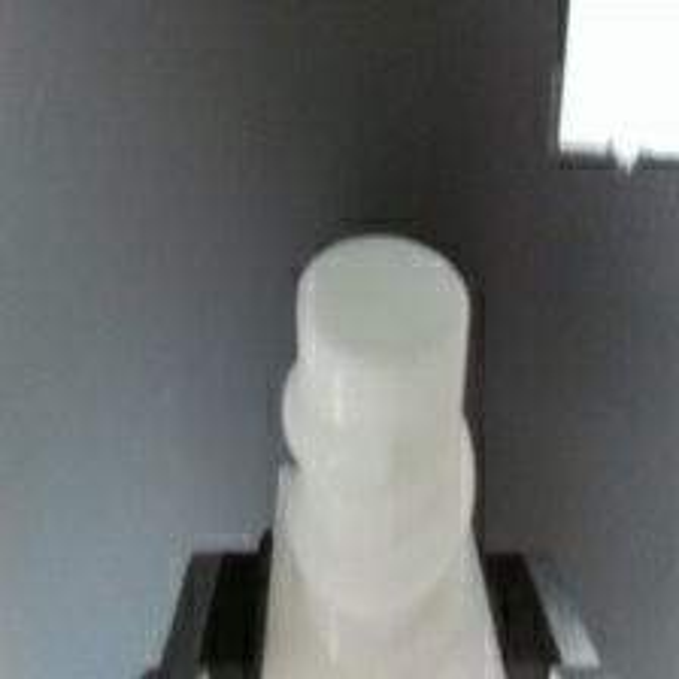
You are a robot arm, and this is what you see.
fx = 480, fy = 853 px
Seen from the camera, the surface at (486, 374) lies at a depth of 0.101m.
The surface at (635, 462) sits 0.099m from the camera.
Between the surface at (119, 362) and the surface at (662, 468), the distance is 0.120m.
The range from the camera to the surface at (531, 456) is 0.102m.
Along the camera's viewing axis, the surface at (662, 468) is 0.098m out.
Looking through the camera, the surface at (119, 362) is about 0.114m away.
